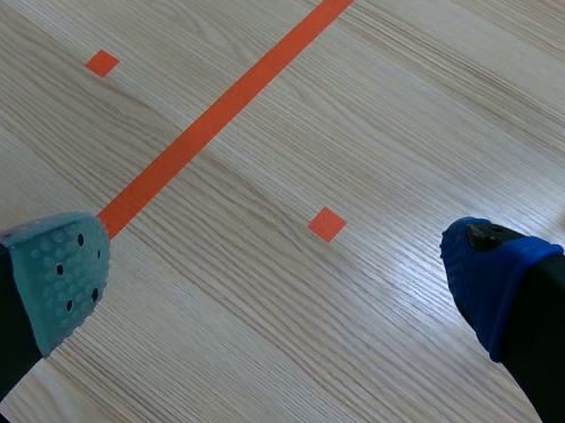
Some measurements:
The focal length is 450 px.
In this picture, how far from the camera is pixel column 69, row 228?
It's 10.1 cm away.
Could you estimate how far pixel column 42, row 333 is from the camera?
About 9.6 cm.
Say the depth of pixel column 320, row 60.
Maybe 37.6 cm.
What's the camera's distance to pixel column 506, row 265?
The camera is 8.9 cm from pixel column 506, row 265.
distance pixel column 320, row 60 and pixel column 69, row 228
About 31.5 cm.
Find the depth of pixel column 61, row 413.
Depth: 26.6 cm.
